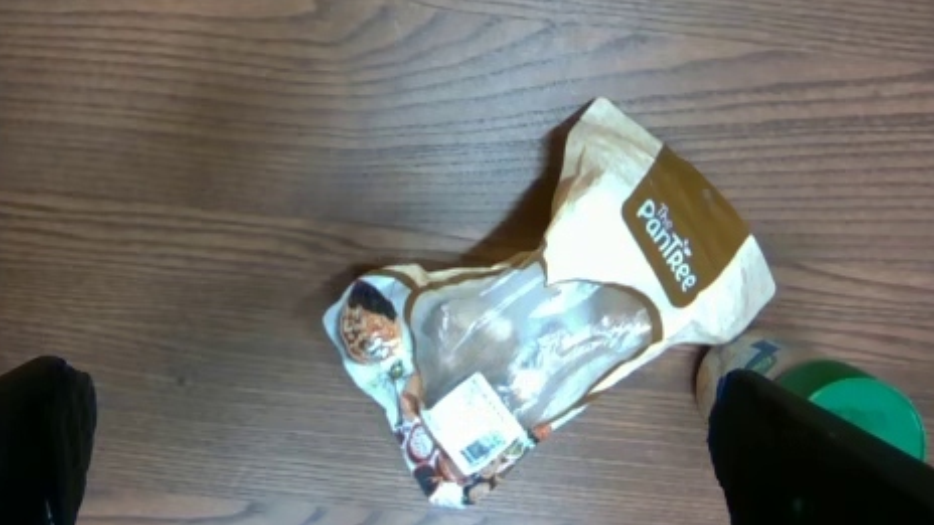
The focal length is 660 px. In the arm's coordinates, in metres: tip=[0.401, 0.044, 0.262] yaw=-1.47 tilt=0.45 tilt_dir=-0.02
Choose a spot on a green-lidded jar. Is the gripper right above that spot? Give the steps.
Green-lidded jar: at (848, 393)
Going straight down, the gripper lands at: (368, 222)
Error right in the image ≈ 0.218 m
Error up in the image ≈ -0.069 m
Image right, in the arm's axes = (cos(yaw), sin(yaw)) = (cos(-1.47), sin(-1.47)) = (0.101, -0.995)
Image up, in the arm's axes = (-sin(yaw), cos(yaw)) = (0.995, 0.101)
Move = error right * image right + error up * image up = 0.218 * (0.101, -0.995) + (-0.069) * (0.995, 0.101) = (-0.047, -0.224) m
Target = tip + move = (0.401, 0.044) + (-0.047, -0.224) = (0.354, -0.180) m
Length of the move = sqrt((-0.047)^2 + (-0.224)^2) = 0.229 m
Lined up (within 0.02 m)? 0.229 >= 0.02, so no
